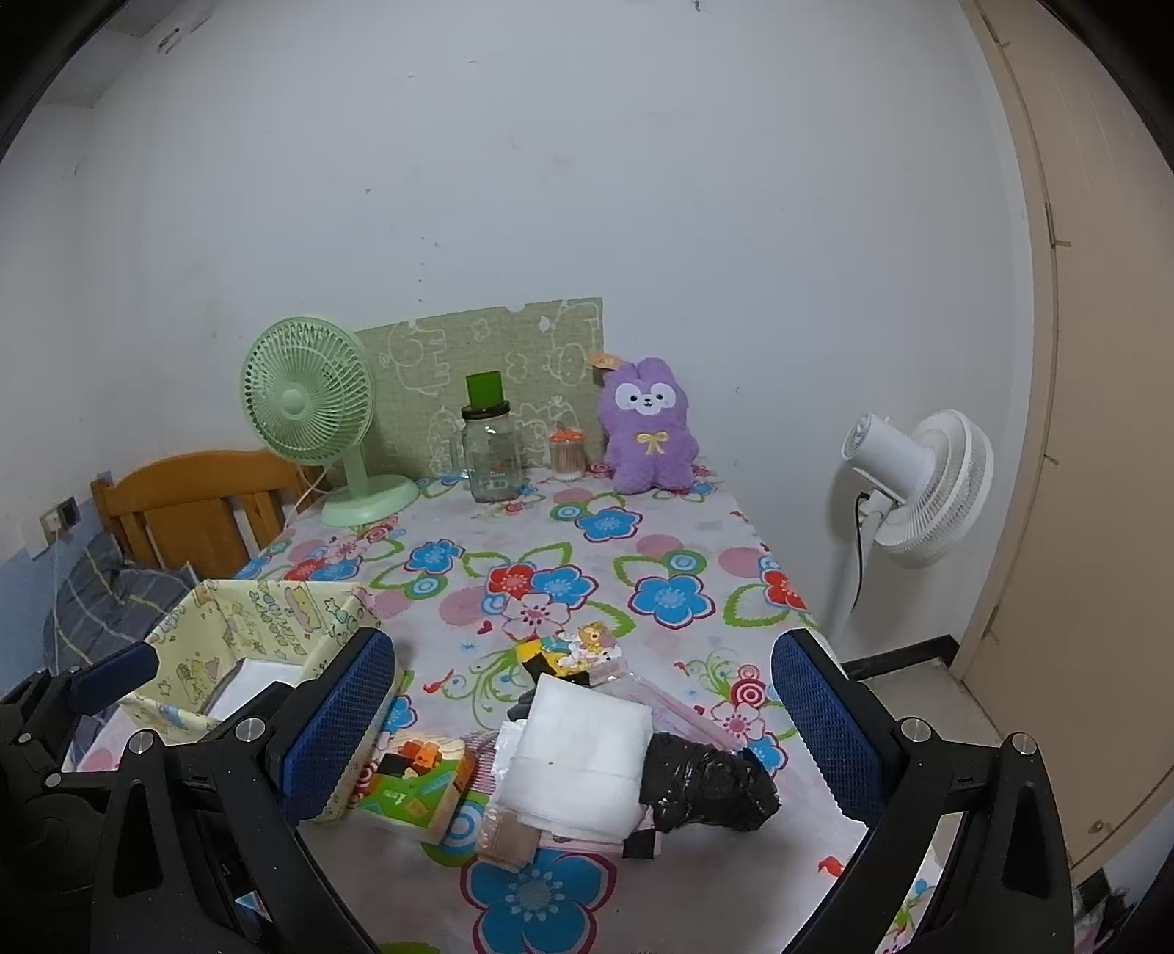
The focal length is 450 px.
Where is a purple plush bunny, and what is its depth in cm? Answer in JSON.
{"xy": [642, 405], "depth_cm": 65.2}
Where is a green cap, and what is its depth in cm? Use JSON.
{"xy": [483, 385], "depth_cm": 61.3}
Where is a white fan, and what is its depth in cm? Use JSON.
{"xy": [931, 475], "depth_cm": 58.0}
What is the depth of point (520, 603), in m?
0.432
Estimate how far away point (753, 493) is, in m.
0.818
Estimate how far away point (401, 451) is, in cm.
78.5
